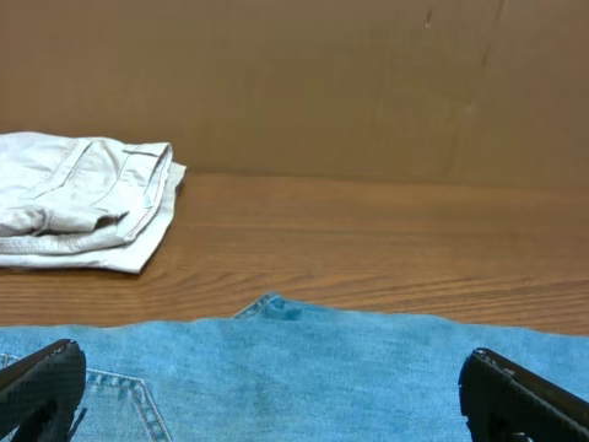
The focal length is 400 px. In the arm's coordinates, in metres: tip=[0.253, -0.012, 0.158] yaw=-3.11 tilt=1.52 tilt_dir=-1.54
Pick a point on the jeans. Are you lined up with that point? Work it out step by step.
Jeans: pixel (292, 372)
Going straight down, the gripper lands: below the image
Error right in the image ≈ 0.030 m
Error up in the image ≈ 0.140 m
Image right, in the arm's axes = (cos(yaw), sin(yaw)) = (cos(-3.11), sin(-3.11)) = (-1.000, -0.032)
Image up, in the arm's axes = (-sin(yaw), cos(yaw)) = (0.032, -1.000)
Move = error right × image right + error up × image up = 0.030 × (-1.000, -0.032) + 0.140 × (0.032, -1.000) = (-0.026, -0.141) m
New position = tip + move = (0.253, -0.012) + (-0.026, -0.141) = (0.227, -0.153) m
Distance to move = √((-0.026)² + (-0.141)²) = 0.143 m
Lined up (within 0.02 m)? 0.143 ≥ 0.02, so no
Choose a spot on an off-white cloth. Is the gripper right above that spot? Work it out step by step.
Off-white cloth: pixel (47, 200)
Going straight down, the gripper lands: below the image
Error right in the image ≈ -0.230 m
Error up in the image ≈ 0.308 m
Image right, in the arm's axes = (cos(yaw), sin(yaw)) = (cos(-3.11), sin(-3.11)) = (-1.000, -0.032)
Image up, in the arm's axes = (-sin(yaw), cos(yaw)) = (0.032, -1.000)
Move = error right × image right + error up × image up = -0.230 × (-1.000, -0.032) + 0.308 × (0.032, -1.000) = (0.240, -0.301) m
New position = tip + move = (0.253, -0.012) + (0.240, -0.301) = (0.493, -0.313) m
Distance to move = √(0.240² + (-0.301)²) = 0.385 m
Lined up (within 0.02 m)? 0.385 ≥ 0.02, so no
